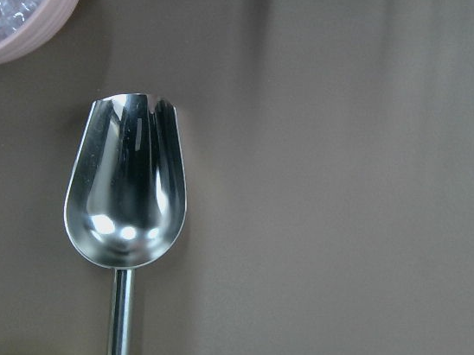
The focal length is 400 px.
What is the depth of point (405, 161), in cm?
35.1
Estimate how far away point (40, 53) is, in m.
0.34
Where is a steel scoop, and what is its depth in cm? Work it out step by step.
Pixel: (125, 189)
Opposite edges: (64, 222), (169, 246)
Size in pixels = √((169 − 64)² + (246 − 222)²) = 108 px
Physical size ≈ 8.4 cm
Depth = focal length × physical size ÷ size in pixels = 400 × 8.4 ÷ 108 = 31.1 cm
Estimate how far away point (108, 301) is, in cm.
35.6
